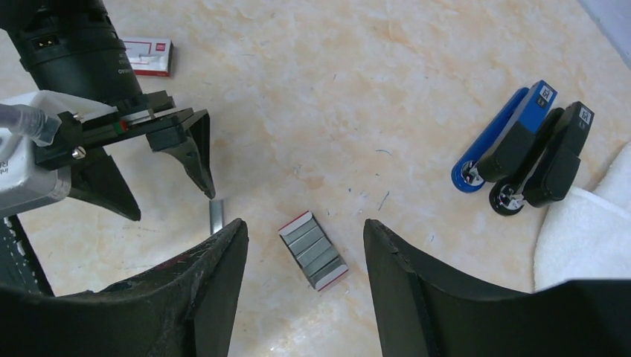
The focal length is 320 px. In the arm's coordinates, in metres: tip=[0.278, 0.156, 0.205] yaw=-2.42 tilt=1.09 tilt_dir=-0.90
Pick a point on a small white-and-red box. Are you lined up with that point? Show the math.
Small white-and-red box: pixel (149, 51)
Going straight down, the gripper lands at: (292, 239)
Offset right in the picture ≈ -0.159 m
Offset up in the picture ≈ 0.200 m
Picture right, in the arm's axes = (cos(yaw), sin(yaw)) = (cos(-2.42), sin(-2.42)) = (-0.751, -0.661)
Picture up, in the arm's axes = (-sin(yaw), cos(yaw)) = (0.661, -0.751)
Move = offset right × picture right + offset up × picture up = -0.159 × (-0.751, -0.661) + 0.200 × (0.661, -0.751) = (0.252, -0.045) m
Target = tip + move = (0.278, 0.156) + (0.252, -0.045) = (0.530, 0.111) m
Distance to move = √(0.252² + (-0.045)²) = 0.256 m
Lined up (within 0.02 m)? 0.256 ≥ 0.02, so no
